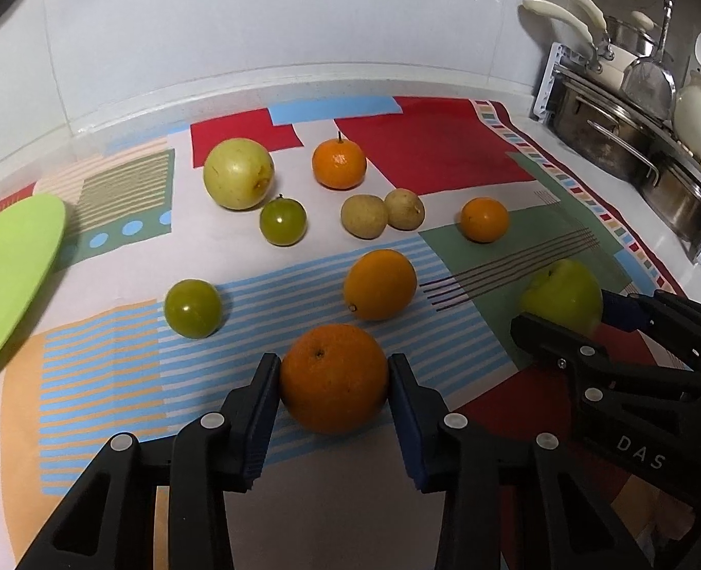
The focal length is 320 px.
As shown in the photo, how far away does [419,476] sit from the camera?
0.067m

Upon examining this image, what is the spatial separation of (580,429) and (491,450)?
0.167ft

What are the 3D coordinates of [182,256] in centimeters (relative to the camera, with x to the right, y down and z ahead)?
(-10.4, -1.8, 17.6)

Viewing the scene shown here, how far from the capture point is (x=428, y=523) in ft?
0.322

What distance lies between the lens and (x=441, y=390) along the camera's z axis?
0.450ft

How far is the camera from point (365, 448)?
4.67 inches

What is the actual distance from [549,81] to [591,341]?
0.538 meters

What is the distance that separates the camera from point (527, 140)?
0.364 metres

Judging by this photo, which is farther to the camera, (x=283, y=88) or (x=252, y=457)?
(x=283, y=88)

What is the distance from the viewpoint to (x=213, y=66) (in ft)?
0.846

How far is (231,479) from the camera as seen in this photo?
61 millimetres

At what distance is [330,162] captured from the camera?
0.213m

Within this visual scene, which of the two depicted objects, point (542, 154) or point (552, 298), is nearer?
point (552, 298)

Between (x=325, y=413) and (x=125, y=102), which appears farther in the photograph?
(x=125, y=102)

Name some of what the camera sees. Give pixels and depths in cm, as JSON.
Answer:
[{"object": "rack", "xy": [544, 84], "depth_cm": 40.0}, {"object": "large orange", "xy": [335, 378], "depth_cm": 9.9}, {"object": "yellow-green apple", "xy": [239, 174], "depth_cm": 18.1}]

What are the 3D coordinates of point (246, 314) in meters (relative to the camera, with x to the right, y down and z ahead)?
(-0.053, 0.015, 0.155)

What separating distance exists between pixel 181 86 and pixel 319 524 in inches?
15.32

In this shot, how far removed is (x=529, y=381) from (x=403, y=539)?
10.0cm
